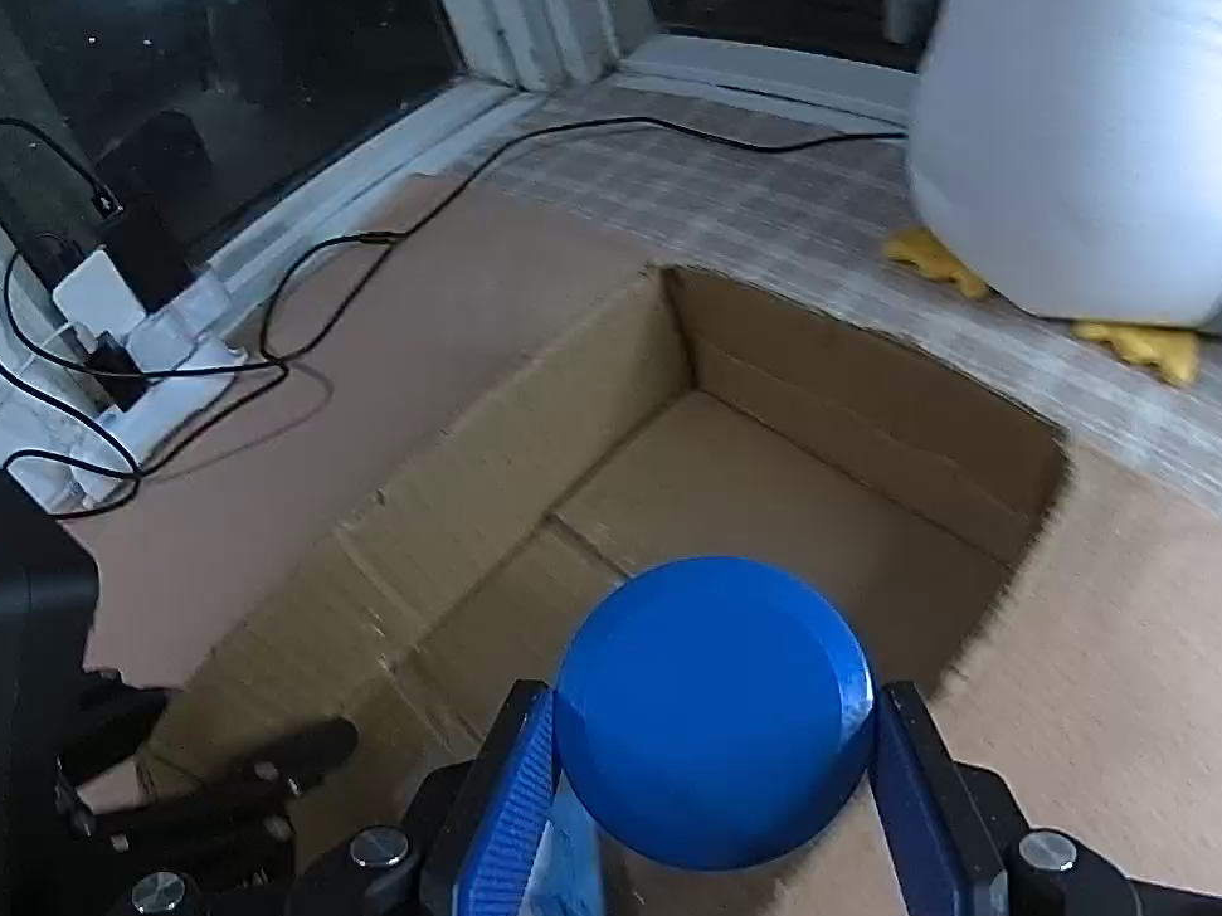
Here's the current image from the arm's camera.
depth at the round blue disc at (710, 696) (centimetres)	11.2
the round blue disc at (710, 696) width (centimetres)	4.7
